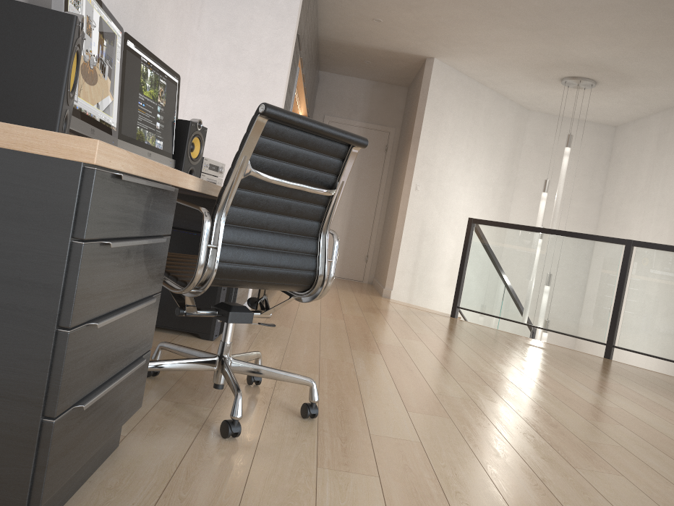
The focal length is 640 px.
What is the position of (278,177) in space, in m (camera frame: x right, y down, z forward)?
(-0.18, -0.24, 2.03)

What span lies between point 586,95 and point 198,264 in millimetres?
6710

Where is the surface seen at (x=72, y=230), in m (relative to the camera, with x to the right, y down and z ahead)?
(-0.44, -0.04, 1.08)

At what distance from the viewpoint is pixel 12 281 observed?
3.53ft

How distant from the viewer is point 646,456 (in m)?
2.52

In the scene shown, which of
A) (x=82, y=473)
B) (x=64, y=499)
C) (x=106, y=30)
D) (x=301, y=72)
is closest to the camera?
(x=64, y=499)

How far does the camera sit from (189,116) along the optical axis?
4.05m

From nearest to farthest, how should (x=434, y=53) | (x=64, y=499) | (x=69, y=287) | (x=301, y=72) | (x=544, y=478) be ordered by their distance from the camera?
(x=69, y=287) → (x=64, y=499) → (x=544, y=478) → (x=301, y=72) → (x=434, y=53)

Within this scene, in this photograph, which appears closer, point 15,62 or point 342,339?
point 15,62

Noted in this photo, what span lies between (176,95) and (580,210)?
22.7ft

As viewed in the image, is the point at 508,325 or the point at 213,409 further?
the point at 508,325

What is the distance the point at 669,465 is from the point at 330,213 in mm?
1627

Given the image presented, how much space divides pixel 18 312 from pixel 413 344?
3.40 meters

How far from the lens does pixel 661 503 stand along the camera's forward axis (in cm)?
201

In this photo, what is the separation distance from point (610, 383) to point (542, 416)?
1.48m

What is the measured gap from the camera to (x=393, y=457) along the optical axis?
6.59 ft

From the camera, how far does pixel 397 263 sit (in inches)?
280

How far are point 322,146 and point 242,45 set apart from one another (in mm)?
2235

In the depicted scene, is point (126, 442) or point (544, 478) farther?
point (544, 478)

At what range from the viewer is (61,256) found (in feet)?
3.53

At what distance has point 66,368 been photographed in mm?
1107

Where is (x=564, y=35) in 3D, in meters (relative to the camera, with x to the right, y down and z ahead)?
(2.02, -1.92, 5.64)

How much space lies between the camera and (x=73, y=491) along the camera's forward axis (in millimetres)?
1406
